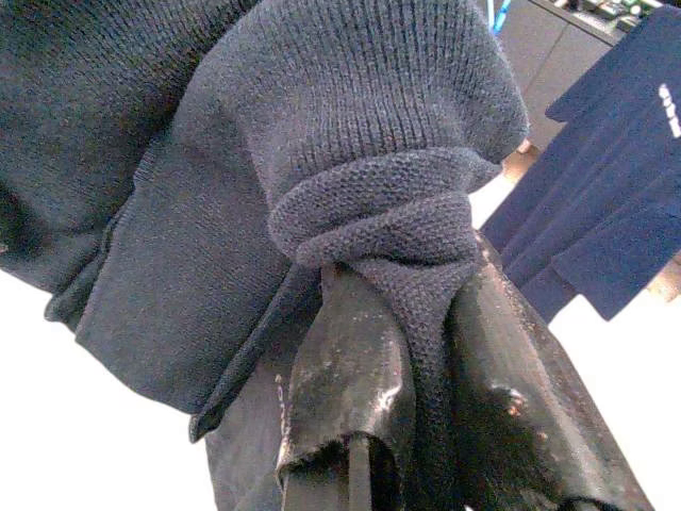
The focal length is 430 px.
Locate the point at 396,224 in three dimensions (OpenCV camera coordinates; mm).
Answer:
(8, -4, 62)

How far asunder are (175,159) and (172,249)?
2.5 cm

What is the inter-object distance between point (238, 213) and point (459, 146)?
0.060 metres

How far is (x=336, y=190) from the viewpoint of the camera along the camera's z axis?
0.211 feet

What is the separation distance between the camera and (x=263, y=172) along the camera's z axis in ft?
0.260

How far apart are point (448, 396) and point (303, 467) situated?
22 millimetres

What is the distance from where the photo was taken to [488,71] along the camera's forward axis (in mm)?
74

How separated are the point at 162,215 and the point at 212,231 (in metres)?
0.015

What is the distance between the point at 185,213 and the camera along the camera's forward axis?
112 mm

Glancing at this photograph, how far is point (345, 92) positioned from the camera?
69mm

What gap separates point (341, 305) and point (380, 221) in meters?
0.013

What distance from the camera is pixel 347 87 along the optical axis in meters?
0.069

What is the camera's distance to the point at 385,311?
0.060 meters

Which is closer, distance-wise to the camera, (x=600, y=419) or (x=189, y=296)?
(x=600, y=419)

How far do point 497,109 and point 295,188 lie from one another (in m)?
0.043

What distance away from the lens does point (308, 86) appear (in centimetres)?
7.1

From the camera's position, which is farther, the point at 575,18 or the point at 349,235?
the point at 575,18

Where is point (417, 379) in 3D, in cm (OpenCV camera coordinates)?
(1.1, 1.8, 6.0)

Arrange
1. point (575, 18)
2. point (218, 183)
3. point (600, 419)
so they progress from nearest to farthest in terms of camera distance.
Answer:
point (600, 419) < point (218, 183) < point (575, 18)

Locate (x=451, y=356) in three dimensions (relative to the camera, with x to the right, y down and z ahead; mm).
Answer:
(15, 15, 61)

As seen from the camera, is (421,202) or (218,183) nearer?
(421,202)

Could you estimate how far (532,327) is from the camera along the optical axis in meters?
0.061

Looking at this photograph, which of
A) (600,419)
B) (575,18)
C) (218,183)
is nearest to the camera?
(600,419)
